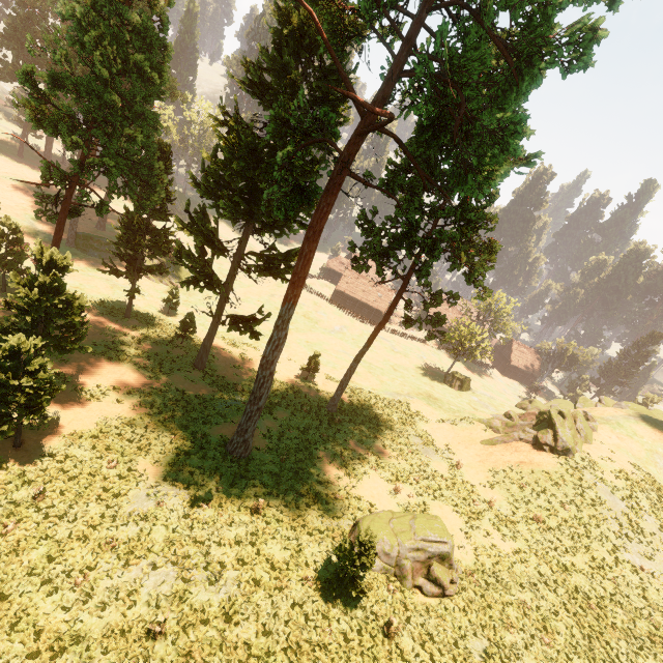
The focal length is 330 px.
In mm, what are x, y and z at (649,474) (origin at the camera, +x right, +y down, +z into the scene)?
(25696, 11612, 26828)

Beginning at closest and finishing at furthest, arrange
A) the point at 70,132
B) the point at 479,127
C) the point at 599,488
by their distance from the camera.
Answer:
the point at 479,127, the point at 70,132, the point at 599,488

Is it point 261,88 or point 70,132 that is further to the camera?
point 261,88

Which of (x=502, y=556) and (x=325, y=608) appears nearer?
(x=325, y=608)

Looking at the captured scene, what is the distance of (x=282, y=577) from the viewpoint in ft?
45.7

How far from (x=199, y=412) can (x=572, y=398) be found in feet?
257

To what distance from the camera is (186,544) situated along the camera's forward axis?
13.9 meters

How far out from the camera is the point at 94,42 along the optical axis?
16.5 meters

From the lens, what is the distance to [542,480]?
992 inches

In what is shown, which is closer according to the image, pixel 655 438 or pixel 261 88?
pixel 261 88

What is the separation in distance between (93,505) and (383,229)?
22.7 m

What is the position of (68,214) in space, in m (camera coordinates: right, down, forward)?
(-17.91, -7.95, 22.61)

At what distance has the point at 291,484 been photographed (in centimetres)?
2006

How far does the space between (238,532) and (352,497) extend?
8.01 m

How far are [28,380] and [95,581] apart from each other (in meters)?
8.70

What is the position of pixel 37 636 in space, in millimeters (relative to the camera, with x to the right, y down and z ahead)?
(-9039, 9390, 10203)

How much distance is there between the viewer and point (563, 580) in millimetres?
18688

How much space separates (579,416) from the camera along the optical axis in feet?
99.1

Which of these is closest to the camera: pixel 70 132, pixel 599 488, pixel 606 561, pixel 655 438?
pixel 70 132

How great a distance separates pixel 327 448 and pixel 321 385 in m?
11.9

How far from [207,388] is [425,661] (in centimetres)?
2193

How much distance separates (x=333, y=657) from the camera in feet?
38.2

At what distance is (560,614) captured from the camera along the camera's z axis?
17047 millimetres
